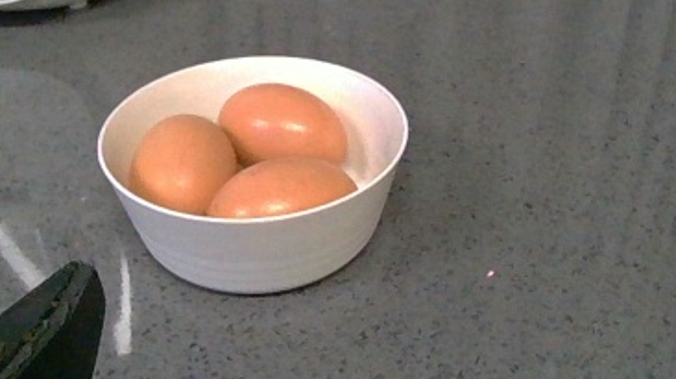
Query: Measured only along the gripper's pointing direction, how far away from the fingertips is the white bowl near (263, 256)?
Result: 116 mm
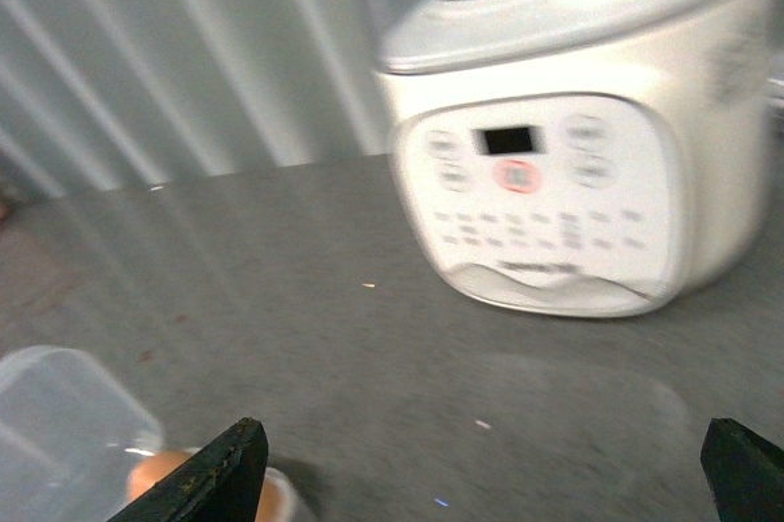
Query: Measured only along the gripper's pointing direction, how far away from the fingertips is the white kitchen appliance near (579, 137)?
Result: 171 mm
